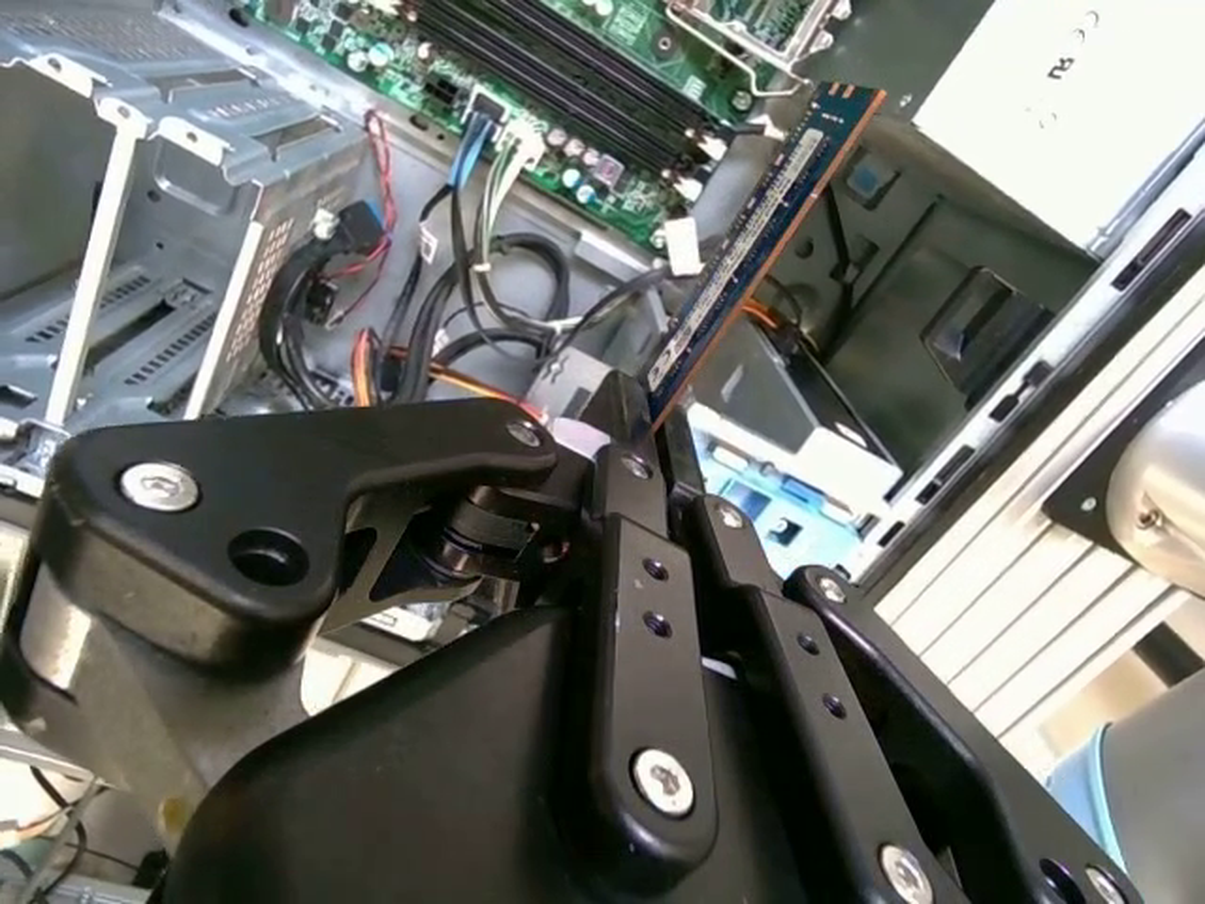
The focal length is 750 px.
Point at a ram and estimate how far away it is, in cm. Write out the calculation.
Location: (763, 247)
Edges: (650, 405), (854, 86)
Size in pixels = √((854 − 650)² + (405 − 86)²) = 379 px
Actual size ≈ 6.9 cm
Distance from the camera = focal length × actual size / size in pixels = 750 × 6.9 / 379 = 13.7 cm
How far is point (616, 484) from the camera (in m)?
0.114
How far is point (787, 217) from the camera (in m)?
0.133
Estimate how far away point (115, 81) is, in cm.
21.9
